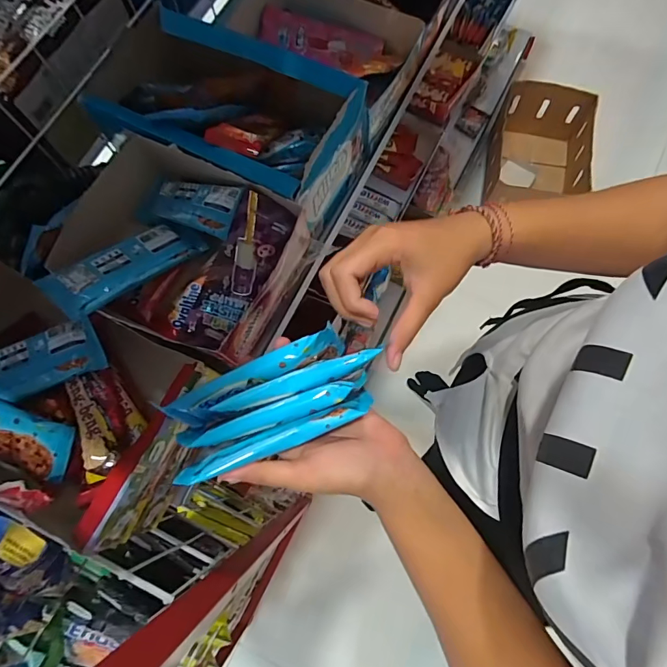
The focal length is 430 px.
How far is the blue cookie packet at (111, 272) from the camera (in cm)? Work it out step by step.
Edges: (52, 303), (198, 235)
Physical span ~ 14.0 cm
Span in pixels = sqrt((198 - 52)**2 + (303 - 235)**2) = 161 px
Depth = focal length * physical span / span in pixels = 430 * 14.0 / 161 = 37.4 cm
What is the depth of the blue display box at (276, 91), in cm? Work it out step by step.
Edges: (112, 52), (366, 162)
Physical span ~ 28.5 cm
Span in pixels = sqrt((366 - 112)**2 + (162 - 52)**2) = 277 px
Depth = focal length * physical span / span in pixels = 430 * 28.5 / 277 = 44.2 cm
